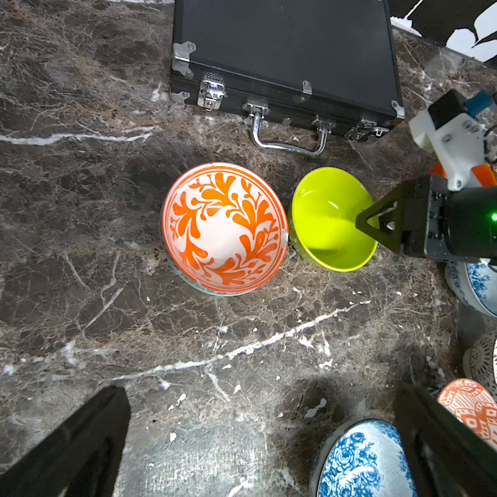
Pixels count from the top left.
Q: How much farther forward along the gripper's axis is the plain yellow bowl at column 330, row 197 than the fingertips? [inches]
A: Looks like 9.9in.
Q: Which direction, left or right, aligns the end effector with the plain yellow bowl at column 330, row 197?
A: The answer is right.
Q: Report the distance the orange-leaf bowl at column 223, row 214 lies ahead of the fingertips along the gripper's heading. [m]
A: Roughly 0.208m ahead of the tips.
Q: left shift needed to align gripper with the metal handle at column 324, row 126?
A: No.
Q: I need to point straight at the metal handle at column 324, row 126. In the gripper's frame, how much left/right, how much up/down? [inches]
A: The sideways and vertical offset from the gripper's axis to the metal handle at column 324, row 126 is 3.3in to the right and 1.9in up.
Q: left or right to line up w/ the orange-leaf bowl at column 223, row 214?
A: For the orange-leaf bowl at column 223, row 214, it's left.
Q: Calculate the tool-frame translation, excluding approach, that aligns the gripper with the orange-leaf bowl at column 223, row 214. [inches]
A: Move the gripper 1.6in to the left and 0.8in down.
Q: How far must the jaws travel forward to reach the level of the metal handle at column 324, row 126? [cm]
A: Looks like 32.5cm.
